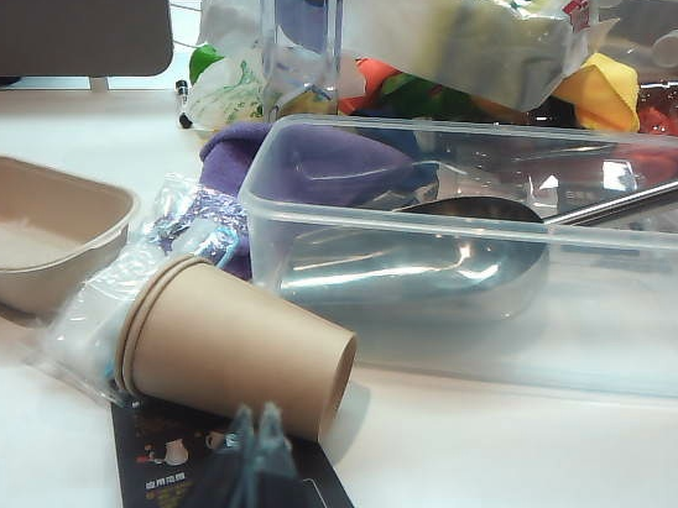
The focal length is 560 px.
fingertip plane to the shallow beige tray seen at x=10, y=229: 312 millimetres
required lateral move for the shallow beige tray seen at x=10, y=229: left
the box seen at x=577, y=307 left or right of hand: right
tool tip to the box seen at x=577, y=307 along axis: 164 millimetres
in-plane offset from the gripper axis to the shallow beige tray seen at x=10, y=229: left 230 millimetres, then down 145 millimetres
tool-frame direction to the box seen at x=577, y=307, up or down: down
